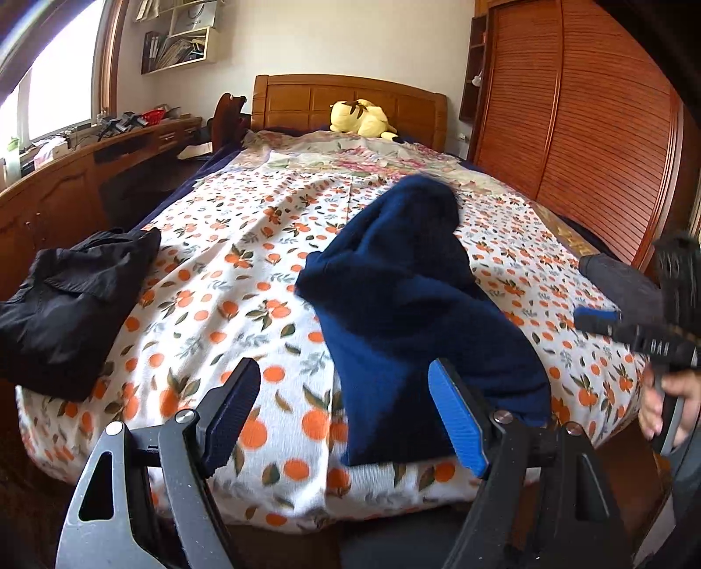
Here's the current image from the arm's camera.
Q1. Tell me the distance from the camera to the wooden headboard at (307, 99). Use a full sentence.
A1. The wooden headboard at (307, 99) lies at roughly 150.7 cm from the camera.

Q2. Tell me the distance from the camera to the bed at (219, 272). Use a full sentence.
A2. The bed at (219, 272) lies at roughly 35.4 cm from the camera.

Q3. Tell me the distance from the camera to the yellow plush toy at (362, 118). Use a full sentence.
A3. The yellow plush toy at (362, 118) lies at roughly 146.0 cm from the camera.

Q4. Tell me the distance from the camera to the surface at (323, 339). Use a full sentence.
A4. The surface at (323, 339) lies at roughly 28.9 cm from the camera.

